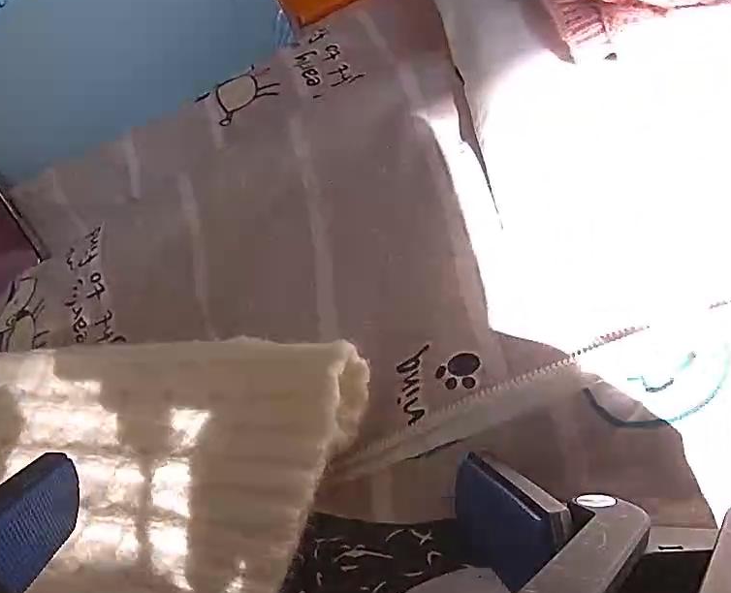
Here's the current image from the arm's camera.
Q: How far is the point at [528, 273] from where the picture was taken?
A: approx. 7 in
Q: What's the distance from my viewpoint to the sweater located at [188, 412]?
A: approx. 7 in
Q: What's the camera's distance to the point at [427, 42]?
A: approx. 13 in
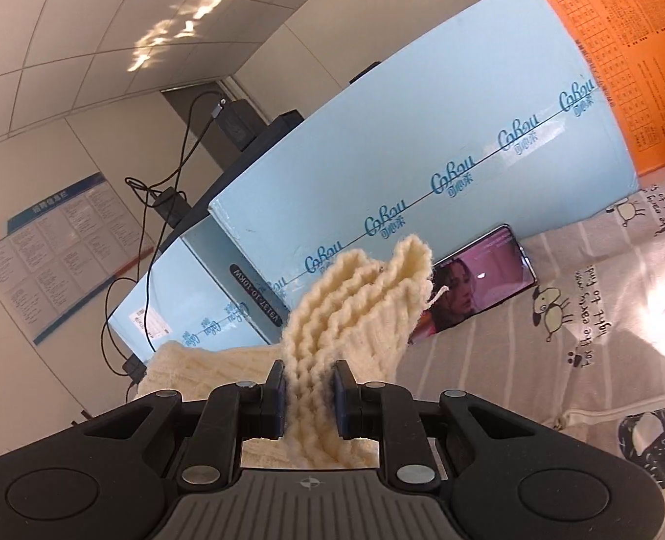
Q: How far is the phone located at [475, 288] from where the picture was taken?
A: approx. 14 in
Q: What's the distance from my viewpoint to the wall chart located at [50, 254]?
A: approx. 70 in
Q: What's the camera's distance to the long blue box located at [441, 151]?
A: approx. 14 in
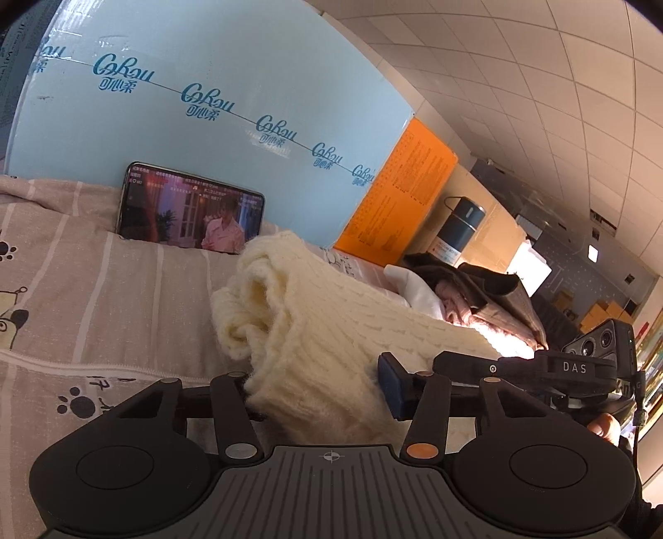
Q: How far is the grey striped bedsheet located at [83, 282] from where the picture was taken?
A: approx. 6 in
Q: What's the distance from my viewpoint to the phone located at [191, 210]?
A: approx. 10 in
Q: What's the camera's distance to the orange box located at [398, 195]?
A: approx. 22 in
